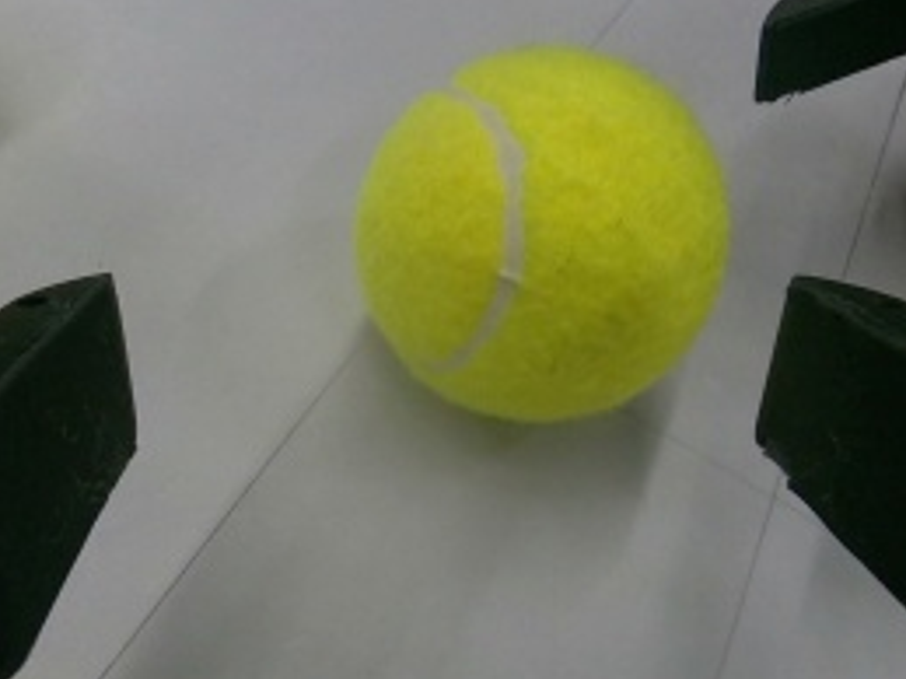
At what distance from the camera does the tennis ball at (540, 232) appear?
0.111 metres
How wide is the tennis ball at (540, 232) from the gripper's point of view?
0.061 metres
